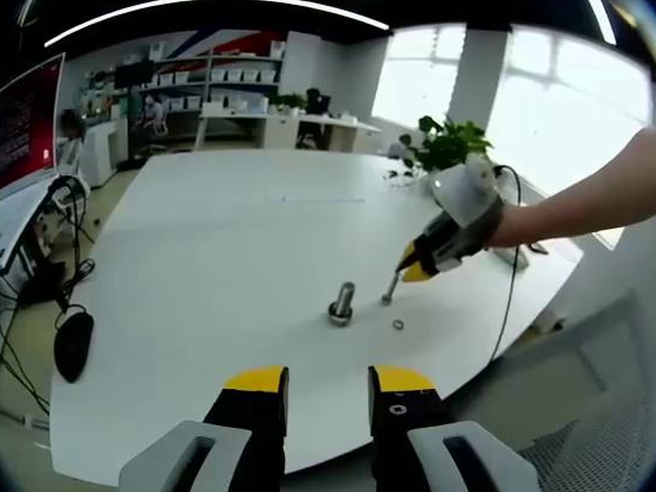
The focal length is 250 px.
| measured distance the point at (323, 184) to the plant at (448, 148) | 54 centimetres |
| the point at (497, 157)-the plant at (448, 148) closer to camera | the plant at (448, 148) |
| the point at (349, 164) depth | 113 centimetres |
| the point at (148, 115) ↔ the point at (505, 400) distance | 513 centimetres |
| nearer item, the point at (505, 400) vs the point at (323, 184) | the point at (505, 400) |
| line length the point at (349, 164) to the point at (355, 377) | 101 centimetres |
